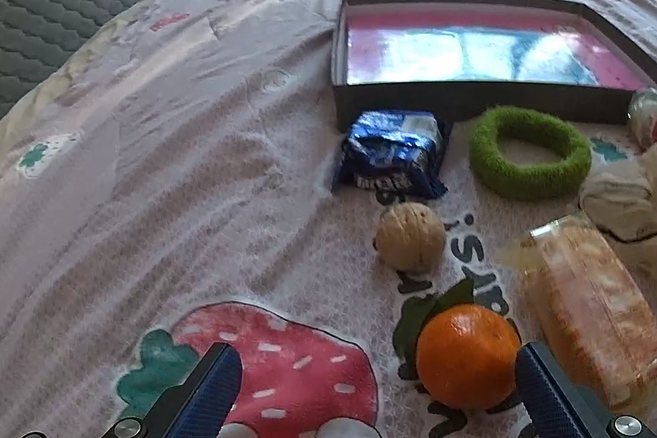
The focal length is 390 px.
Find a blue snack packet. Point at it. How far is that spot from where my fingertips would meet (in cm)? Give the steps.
Where the fingertips would meet: at (382, 342), depth ≈ 13.1 cm
Blue snack packet: at (390, 150), depth ≈ 20.3 cm
Forward = object depth − fingertip depth = 20.3 − 13.1 = 7.2 cm
Right of the fingertips ≈ 0.4 cm
Down from the fingertips ≈ -8.4 cm
Total distance = √(forward² + right² + down²) = √(7.2² + 0.4² + (-8.4)²) = 11.1 cm
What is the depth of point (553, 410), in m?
0.085
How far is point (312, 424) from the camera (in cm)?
13.1
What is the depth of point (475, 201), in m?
0.203
